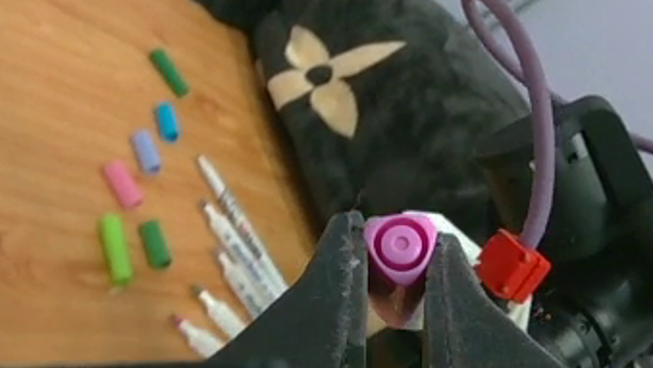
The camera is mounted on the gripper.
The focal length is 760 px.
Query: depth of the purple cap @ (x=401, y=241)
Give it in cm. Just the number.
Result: 12.9
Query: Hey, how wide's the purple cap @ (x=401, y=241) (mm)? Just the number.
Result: 11
